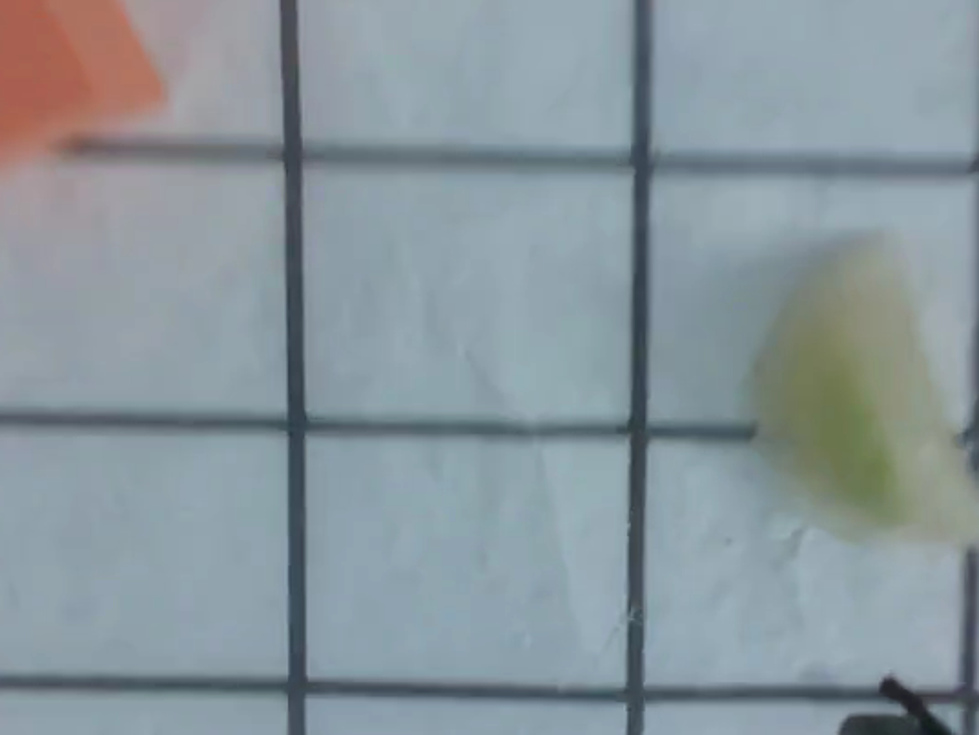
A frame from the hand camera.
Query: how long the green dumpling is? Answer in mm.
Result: About 41 mm.
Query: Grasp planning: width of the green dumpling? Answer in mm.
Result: About 27 mm.
